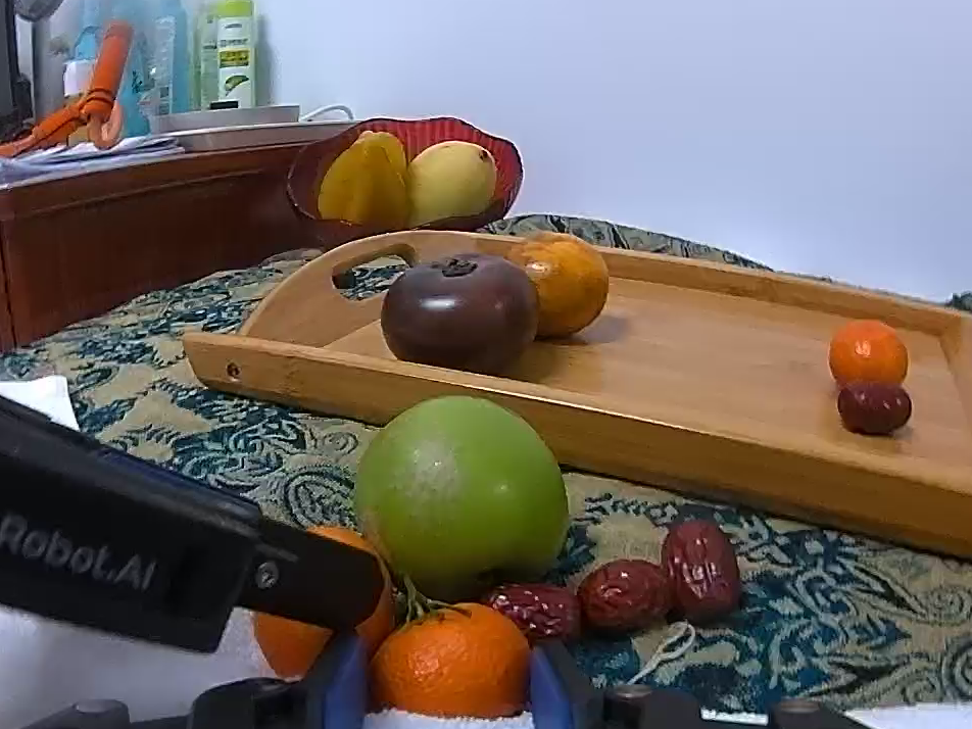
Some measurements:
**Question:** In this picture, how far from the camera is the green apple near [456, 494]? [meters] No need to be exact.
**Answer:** 0.19 m.

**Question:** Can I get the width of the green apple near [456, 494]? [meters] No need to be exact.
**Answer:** I'd estimate 0.05 m.

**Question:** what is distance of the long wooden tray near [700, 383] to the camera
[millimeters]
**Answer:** About 312 mm from the camera.

